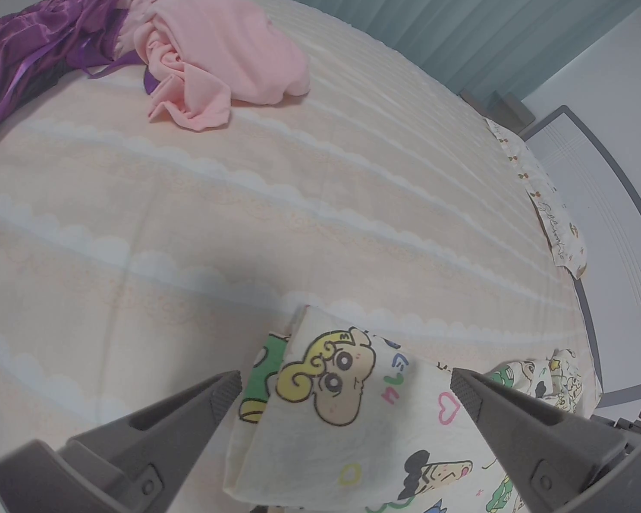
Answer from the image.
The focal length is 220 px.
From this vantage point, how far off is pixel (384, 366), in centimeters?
About 10.3 centimeters
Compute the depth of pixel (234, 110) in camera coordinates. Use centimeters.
About 17.9 centimeters
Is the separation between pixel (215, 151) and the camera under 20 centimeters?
Yes
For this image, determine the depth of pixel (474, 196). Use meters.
About 0.315 meters
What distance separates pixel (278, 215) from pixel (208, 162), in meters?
About 0.066 meters
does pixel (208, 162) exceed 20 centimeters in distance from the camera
No
